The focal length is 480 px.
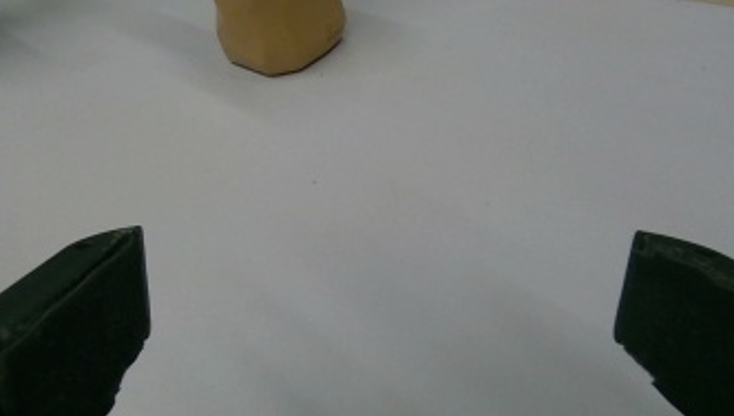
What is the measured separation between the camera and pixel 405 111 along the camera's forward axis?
0.866ft

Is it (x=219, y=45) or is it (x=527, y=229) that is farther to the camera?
(x=219, y=45)

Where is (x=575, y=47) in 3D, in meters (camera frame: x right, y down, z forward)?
(0.124, -0.096, 0.295)

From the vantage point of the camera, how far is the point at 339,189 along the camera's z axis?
0.740 feet

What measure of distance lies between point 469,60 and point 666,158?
4.83 inches

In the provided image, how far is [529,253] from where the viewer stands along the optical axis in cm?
19.1

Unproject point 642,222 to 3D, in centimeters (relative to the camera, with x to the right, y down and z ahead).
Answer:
(10.8, 0.6, 19.6)

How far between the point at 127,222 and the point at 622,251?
214 millimetres

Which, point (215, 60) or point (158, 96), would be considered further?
point (215, 60)

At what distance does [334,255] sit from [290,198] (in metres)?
0.042

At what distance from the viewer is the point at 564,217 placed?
0.661ft

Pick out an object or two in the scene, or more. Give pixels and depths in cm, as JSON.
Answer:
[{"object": "holder", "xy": [275, 5], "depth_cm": 27.3}]

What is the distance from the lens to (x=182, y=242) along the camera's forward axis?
21.1 cm

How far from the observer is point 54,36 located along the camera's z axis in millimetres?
387

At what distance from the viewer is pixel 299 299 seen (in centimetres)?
18.5

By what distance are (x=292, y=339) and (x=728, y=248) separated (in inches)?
6.39

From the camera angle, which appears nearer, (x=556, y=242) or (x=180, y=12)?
(x=556, y=242)

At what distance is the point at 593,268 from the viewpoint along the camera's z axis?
0.183 m
